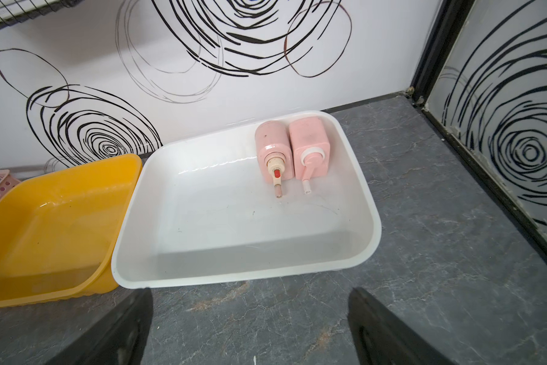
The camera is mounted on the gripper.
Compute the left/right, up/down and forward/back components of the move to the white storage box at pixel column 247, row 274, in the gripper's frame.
left 3 mm / down 101 mm / forward 99 mm

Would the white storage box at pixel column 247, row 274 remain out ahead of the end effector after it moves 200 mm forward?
no

